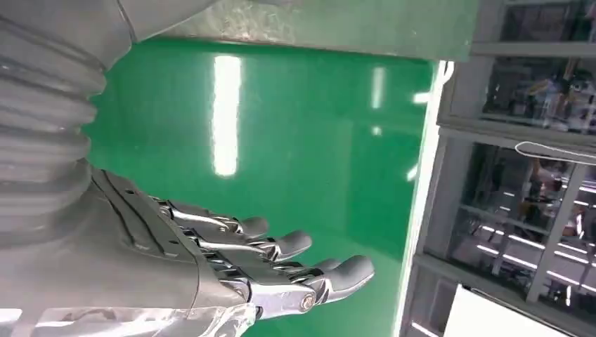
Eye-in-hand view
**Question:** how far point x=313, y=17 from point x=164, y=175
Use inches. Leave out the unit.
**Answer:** 7.2

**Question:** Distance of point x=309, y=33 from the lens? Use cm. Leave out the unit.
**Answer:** 26.9

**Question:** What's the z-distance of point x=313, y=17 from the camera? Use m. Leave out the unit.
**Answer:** 0.266

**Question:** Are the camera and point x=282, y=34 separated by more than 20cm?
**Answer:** Yep.

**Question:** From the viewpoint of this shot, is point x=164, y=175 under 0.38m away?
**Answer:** Yep.

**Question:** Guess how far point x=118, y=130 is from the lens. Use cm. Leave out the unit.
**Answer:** 20.3

